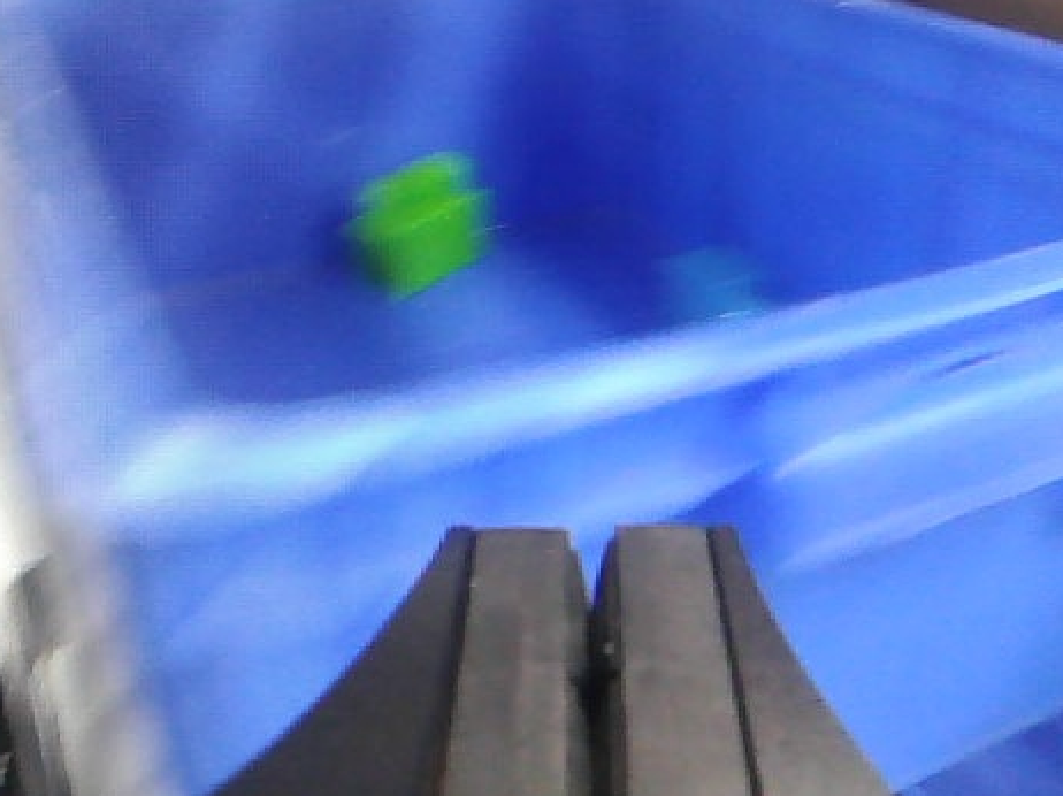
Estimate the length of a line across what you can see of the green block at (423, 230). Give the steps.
Actual size ≈ 6.2 cm
Edges: (394, 170), (447, 277)
Size in pixels = √((447 - 394)² + (277 - 170)²) = 119 px
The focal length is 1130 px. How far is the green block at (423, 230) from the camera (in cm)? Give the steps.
Depth = focal length · actual size / size in pixels = 1130 · 6.2 / 119 = 58.9 cm
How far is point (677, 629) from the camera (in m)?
0.093
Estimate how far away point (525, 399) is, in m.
0.206
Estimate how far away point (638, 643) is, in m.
0.091
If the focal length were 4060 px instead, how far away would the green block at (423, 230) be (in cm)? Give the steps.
Depth = focal length · actual size / size in pixels = 4060 · 6.2 / 119 = 211.5 cm
